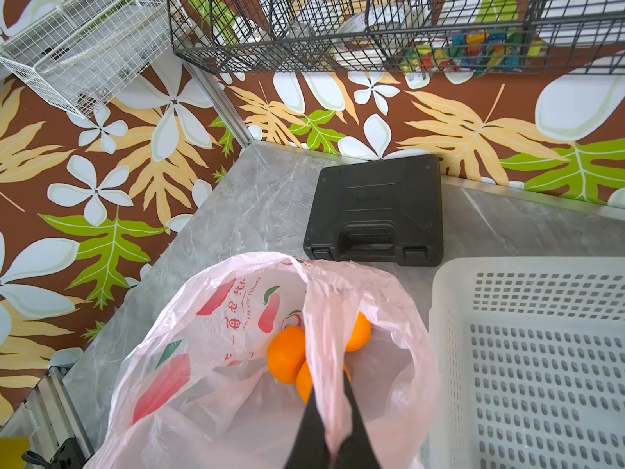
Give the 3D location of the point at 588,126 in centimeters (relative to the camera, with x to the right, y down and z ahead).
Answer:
(36.1, -13.2, 32.0)

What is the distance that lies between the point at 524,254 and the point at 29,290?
0.935m

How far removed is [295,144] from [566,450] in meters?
0.745

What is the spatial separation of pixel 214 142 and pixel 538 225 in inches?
31.76

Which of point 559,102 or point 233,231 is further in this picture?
point 233,231

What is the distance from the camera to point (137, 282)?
29.65 inches

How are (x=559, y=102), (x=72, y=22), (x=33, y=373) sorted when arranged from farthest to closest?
(x=33, y=373), (x=72, y=22), (x=559, y=102)

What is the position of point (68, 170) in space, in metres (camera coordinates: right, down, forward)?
(-0.504, -0.124, 0.579)

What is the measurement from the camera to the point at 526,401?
0.295 m

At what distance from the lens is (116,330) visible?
0.640m

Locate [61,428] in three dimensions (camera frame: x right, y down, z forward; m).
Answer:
(-0.496, 0.359, 0.555)

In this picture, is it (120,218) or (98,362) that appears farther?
(120,218)

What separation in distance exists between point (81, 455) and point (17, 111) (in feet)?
1.937

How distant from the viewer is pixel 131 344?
1.959ft

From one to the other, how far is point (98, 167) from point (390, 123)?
63.9 cm

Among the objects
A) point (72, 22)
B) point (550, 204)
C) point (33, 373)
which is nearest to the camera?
point (550, 204)

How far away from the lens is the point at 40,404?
610 millimetres

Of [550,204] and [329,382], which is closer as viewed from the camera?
[329,382]

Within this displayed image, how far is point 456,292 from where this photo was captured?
320 millimetres

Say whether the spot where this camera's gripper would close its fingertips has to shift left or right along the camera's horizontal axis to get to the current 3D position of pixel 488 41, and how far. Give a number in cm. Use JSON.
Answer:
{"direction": "right", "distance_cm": 14.8}

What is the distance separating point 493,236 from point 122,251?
83.1cm

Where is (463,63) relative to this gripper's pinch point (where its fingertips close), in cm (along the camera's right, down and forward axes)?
(12.8, -19.2, 13.1)

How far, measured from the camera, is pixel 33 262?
0.577 m

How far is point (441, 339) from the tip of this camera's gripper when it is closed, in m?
0.233

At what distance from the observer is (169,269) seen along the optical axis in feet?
2.213

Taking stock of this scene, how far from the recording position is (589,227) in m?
0.364

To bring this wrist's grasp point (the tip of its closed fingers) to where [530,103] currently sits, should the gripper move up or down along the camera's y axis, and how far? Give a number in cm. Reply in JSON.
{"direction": "up", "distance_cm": 21.8}
